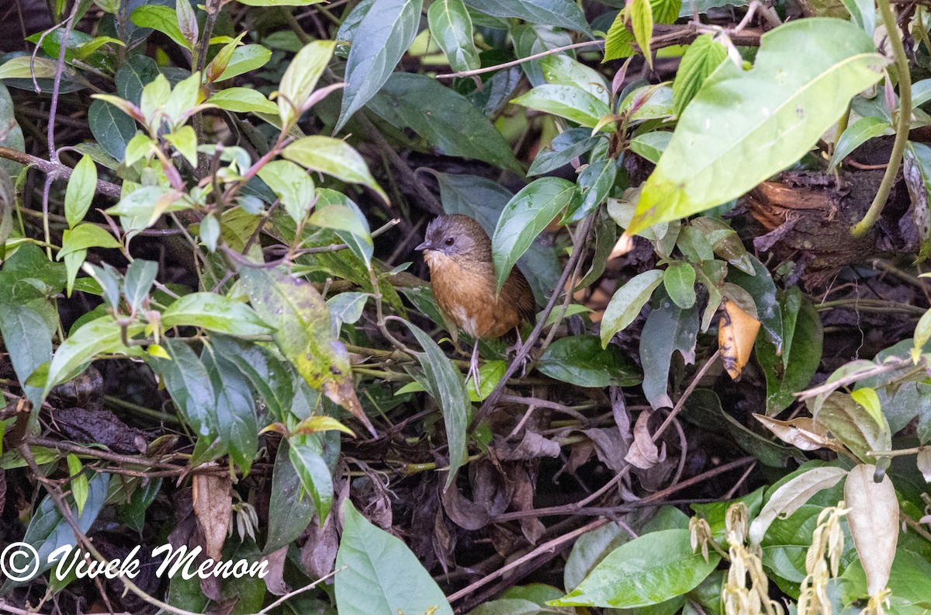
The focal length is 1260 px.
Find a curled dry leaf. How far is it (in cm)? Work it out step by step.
Position in the image: (872, 522)
Edges: (865, 463), (880, 590)
Size in pixels = √((880 - 865)² + (590 - 463)²) = 128 px
Real size ≈ 6.4 cm
Distance from the camera = focal length · real size / size in pixels = 1260 · 6.4 / 128 = 63.0 cm
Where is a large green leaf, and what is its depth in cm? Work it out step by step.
Position in the image: (759, 116)
Edges: (628, 230), (862, 31)
Size in pixels = √((862 - 628)² + (230 - 31)²) = 307 px
Real size ≈ 12.6 cm
Distance from the camera = focal length · real size / size in pixels = 1260 · 12.6 / 307 = 51.7 cm
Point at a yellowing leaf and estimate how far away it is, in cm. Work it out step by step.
Position in the image: (735, 337)
Edges: (735, 380), (736, 304)
Size in pixels = √((736 - 735)² + (380 - 304)²) = 76 px
Real size ≈ 4.1 cm
Distance from the camera = focal length · real size / size in pixels = 1260 · 4.1 / 76 = 68.0 cm
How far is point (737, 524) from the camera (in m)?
0.665
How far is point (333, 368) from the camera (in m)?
0.562
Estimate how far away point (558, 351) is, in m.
0.771
